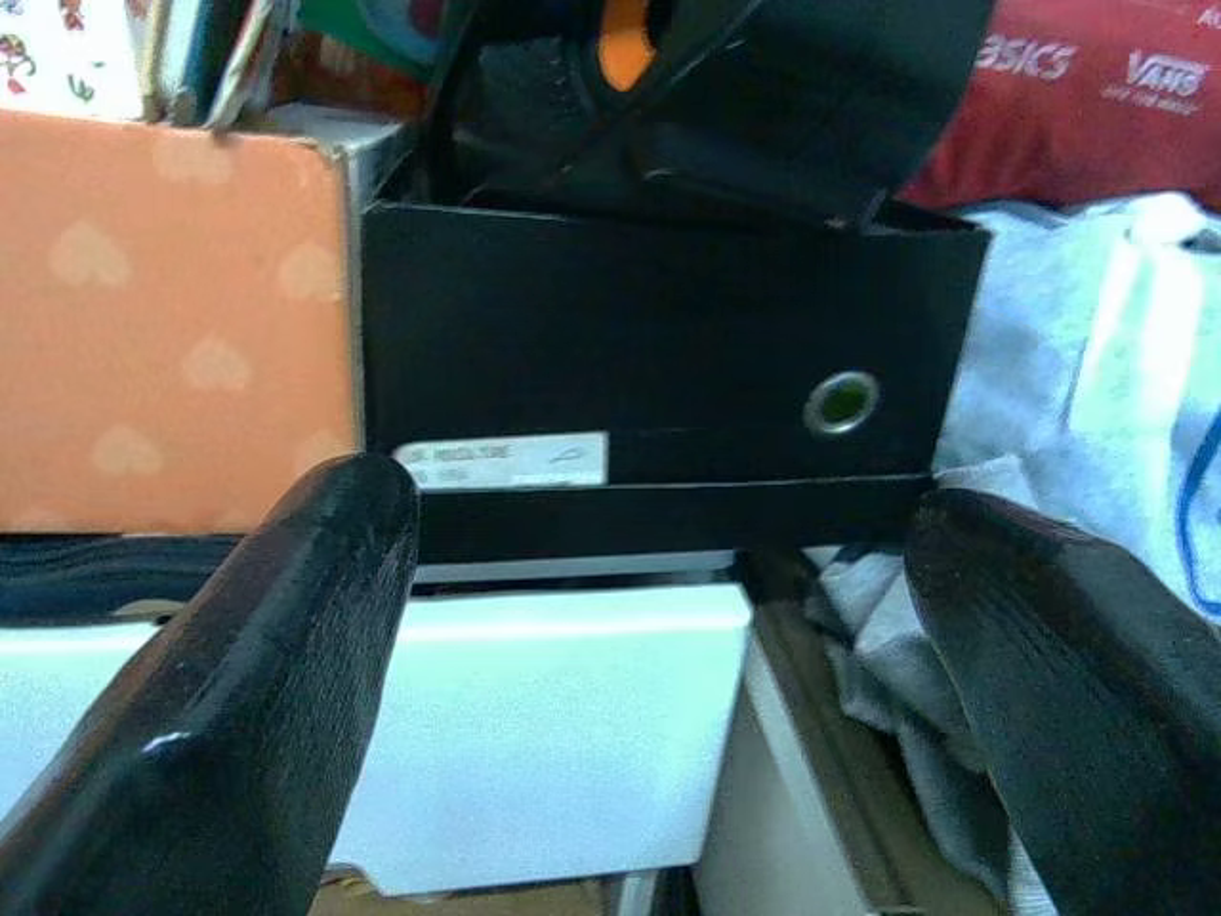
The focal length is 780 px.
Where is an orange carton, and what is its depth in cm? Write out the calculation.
Position in the image: (172, 323)
Opposite edges: (179, 128), (179, 533)
Apparent size = 533 − 128 = 405 px
Physical size ≈ 12.7 cm
Distance = focal length × physical size ÷ apparent size = 780 × 12.7 ÷ 405 = 24.5 cm
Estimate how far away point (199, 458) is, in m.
0.25
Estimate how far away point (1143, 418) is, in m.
0.32
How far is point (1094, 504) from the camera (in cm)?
31.2
